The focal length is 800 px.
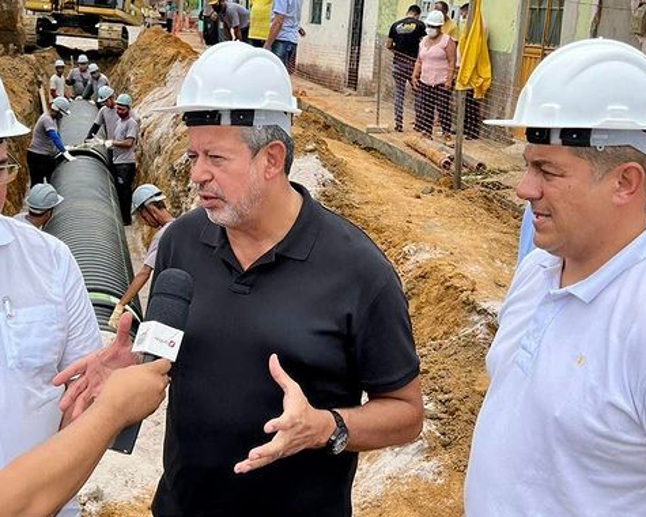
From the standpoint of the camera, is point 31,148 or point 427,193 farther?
point 31,148

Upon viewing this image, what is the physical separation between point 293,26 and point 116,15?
14.9 meters

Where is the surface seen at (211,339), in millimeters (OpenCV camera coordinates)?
(-350, 254, 2496)

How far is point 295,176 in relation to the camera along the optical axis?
410 inches

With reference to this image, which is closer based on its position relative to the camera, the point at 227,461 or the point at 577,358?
the point at 577,358

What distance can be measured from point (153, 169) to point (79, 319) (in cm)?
1258

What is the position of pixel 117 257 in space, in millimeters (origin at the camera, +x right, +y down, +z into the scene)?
(-2462, -8, 9453)

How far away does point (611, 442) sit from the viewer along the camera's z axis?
6.46ft

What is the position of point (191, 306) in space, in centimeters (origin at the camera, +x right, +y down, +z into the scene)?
(-43, 16, 255)

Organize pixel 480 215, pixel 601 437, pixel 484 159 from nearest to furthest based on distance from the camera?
pixel 601 437 < pixel 480 215 < pixel 484 159

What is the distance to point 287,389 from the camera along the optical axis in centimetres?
216

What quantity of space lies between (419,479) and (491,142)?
892cm

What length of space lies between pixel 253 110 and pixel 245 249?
1.49 feet

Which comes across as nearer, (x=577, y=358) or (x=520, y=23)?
(x=577, y=358)

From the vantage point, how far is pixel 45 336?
8.39 feet

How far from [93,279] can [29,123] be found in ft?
33.7

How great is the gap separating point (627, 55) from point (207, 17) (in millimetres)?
14906

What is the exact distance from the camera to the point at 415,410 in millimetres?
2625

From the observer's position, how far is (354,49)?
21721 mm

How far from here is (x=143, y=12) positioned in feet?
99.8

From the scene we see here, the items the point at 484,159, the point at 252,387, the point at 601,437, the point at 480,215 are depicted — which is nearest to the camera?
the point at 601,437

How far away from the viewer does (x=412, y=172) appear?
1241 centimetres

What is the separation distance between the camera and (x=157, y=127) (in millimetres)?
16195
